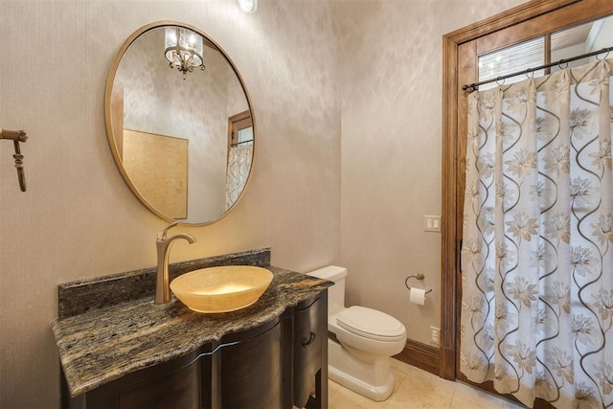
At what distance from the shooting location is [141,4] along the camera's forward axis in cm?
119

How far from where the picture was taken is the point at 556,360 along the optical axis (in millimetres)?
1408

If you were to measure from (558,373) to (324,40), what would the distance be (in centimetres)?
268

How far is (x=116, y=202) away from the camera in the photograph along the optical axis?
3.72ft

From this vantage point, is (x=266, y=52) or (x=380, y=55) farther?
(x=380, y=55)

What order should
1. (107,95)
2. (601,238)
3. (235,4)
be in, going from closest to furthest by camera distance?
1. (107,95)
2. (601,238)
3. (235,4)

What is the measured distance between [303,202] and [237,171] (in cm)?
62

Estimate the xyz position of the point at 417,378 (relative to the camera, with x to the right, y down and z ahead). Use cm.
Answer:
(79, 124, 187)

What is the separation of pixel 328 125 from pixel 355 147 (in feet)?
1.01

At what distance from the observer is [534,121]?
1.46m

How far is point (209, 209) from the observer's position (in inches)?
56.2

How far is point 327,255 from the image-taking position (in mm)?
2238

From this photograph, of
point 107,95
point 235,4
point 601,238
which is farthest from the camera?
point 235,4

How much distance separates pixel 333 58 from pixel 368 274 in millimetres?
1891

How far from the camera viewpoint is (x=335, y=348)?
6.07 feet

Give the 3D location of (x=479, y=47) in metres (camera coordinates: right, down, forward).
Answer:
(1.15, -1.04, 1.75)

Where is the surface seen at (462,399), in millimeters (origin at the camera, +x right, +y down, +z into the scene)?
(989, 1242, 1673)

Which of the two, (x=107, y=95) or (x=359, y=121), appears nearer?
(x=107, y=95)

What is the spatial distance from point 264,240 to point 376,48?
1.81 meters

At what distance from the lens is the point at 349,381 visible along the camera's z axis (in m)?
1.76

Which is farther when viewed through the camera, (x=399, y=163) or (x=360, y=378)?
(x=399, y=163)

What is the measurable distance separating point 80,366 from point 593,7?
2.68 metres

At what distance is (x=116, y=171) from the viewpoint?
3.71ft
